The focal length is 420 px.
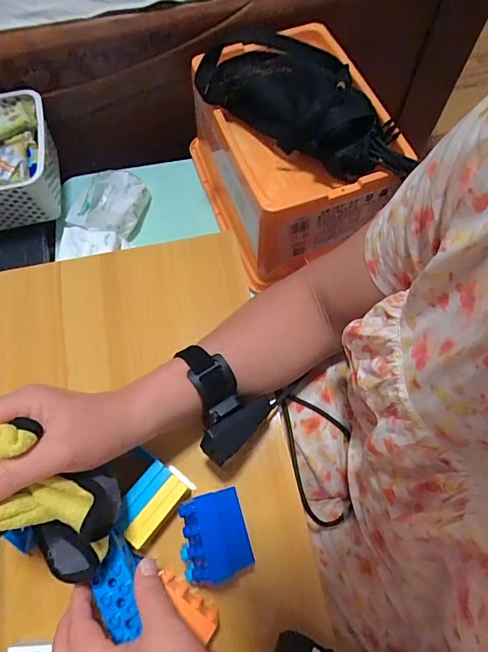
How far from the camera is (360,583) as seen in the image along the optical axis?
1.294ft

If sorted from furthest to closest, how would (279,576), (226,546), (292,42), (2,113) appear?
(2,113)
(292,42)
(279,576)
(226,546)

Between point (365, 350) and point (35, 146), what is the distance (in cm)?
65.3

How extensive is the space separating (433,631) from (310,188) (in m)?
0.513

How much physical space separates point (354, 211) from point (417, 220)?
326 mm

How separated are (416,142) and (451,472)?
1.059 meters

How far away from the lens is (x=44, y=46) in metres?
0.707

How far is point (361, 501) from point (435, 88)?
1025 mm

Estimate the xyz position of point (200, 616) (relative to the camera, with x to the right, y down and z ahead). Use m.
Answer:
(-0.035, 0.232, 0.335)

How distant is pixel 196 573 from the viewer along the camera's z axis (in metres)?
0.334

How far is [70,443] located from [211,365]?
0.419 ft

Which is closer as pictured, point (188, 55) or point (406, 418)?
point (406, 418)

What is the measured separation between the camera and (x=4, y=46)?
69.5cm

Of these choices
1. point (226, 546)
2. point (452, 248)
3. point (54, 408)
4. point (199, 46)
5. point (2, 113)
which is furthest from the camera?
point (199, 46)

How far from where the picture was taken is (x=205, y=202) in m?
0.848

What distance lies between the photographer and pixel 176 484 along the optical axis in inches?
14.79

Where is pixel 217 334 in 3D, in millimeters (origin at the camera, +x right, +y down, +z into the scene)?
(-24, 7, 386)

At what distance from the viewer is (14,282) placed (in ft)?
1.653

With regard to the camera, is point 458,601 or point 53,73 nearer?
point 458,601

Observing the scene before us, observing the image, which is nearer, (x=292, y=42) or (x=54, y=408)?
(x=54, y=408)

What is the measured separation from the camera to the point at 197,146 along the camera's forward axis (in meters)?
0.853

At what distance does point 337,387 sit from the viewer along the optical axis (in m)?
0.453

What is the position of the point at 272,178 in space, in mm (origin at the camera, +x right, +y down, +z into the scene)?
(41, -213, 605)
